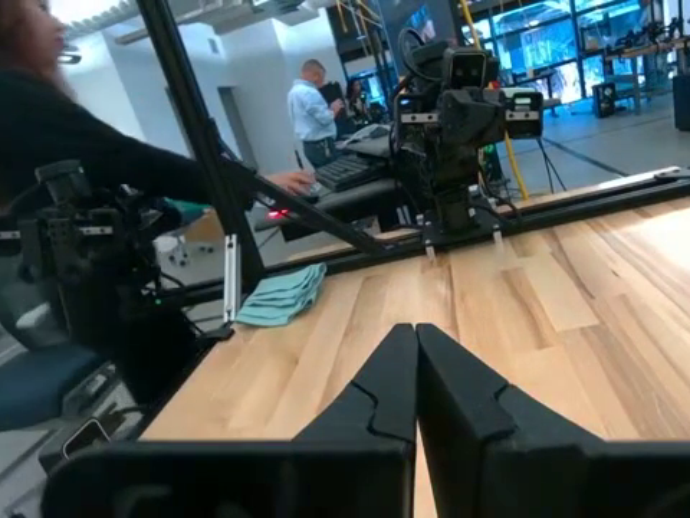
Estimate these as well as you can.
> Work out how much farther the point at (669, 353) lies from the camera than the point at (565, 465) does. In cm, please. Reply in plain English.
Roughly 32.2 cm.
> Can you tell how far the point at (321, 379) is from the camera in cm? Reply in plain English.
I'd say 49.2 cm.
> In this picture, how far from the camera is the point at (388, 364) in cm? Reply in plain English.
Estimated at 8.2 cm.
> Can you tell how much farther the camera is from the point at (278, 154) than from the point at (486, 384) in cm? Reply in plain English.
The point at (278, 154) sits 531.1 cm further back.
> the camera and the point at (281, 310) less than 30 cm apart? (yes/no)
No.
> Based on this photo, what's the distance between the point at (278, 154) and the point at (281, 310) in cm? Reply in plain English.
Around 491.4 cm, point to point.
